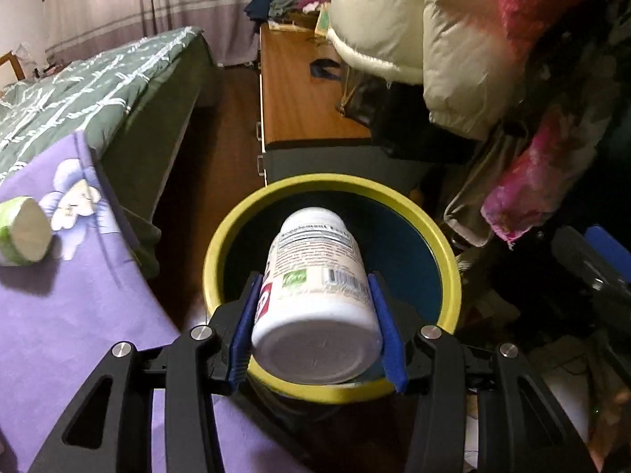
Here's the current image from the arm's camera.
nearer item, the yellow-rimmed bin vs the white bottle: The white bottle.
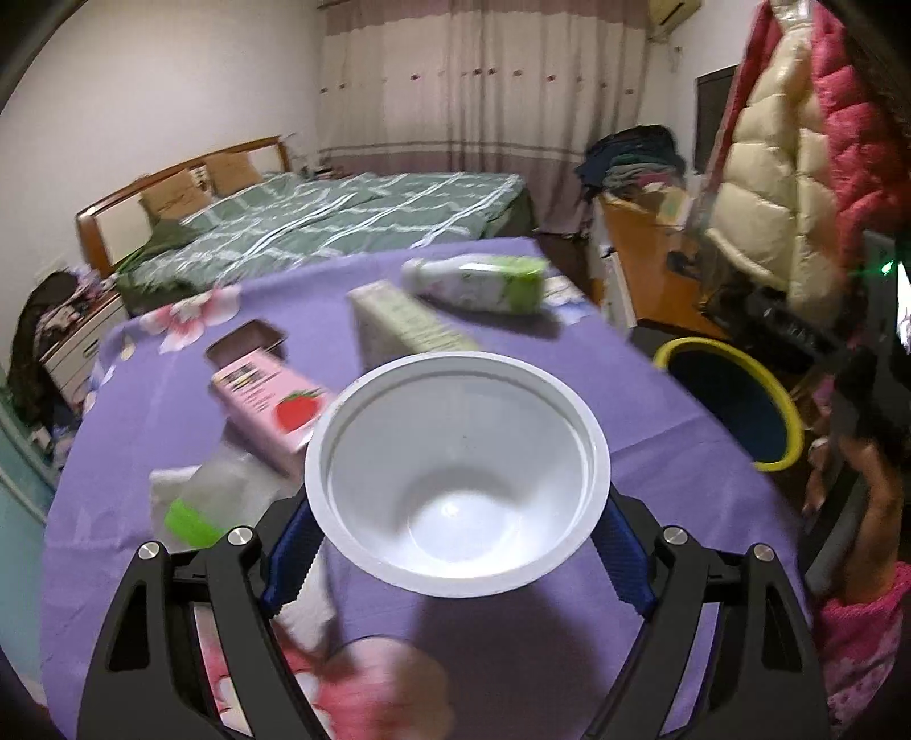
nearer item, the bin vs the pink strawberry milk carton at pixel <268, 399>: The pink strawberry milk carton.
